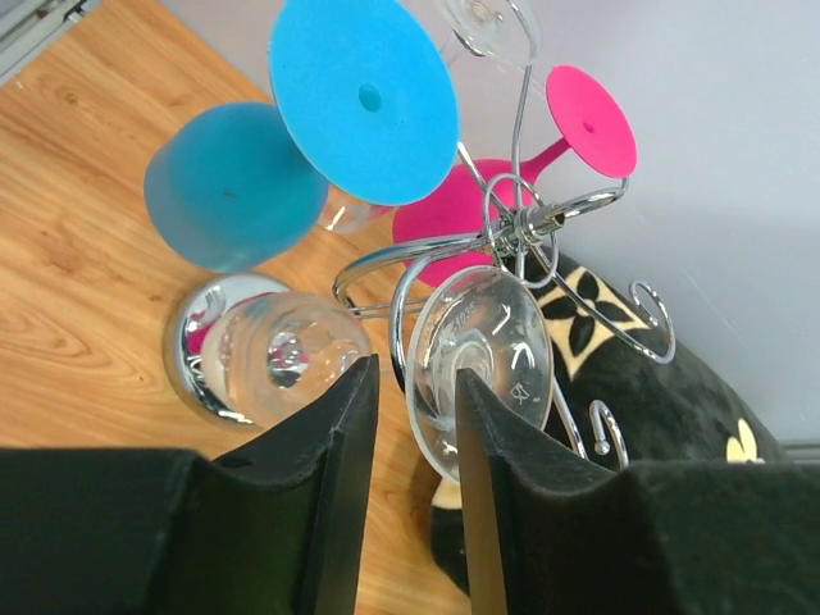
<question>Does the end effector need a leftward or rightward shift to align with the blue cup?</question>
<answer>Left.</answer>
<question>What's the approach-axis offset to the blue cup from the fingertips?</question>
<answer>0.093 metres.</answer>
